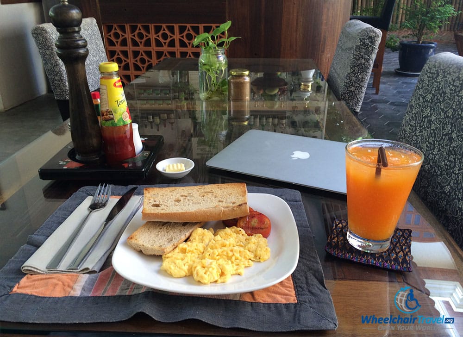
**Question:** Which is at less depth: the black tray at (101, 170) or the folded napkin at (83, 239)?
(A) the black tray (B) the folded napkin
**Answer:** B

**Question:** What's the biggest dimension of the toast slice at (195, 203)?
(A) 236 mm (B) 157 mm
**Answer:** B

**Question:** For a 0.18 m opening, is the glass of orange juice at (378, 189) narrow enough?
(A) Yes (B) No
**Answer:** A

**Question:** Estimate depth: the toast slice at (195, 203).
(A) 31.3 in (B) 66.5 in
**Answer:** A

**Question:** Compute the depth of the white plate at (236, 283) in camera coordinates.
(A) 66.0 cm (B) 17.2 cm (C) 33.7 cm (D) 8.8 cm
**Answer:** A

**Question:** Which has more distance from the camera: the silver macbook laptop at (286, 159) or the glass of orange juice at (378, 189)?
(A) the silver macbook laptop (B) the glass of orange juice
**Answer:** A

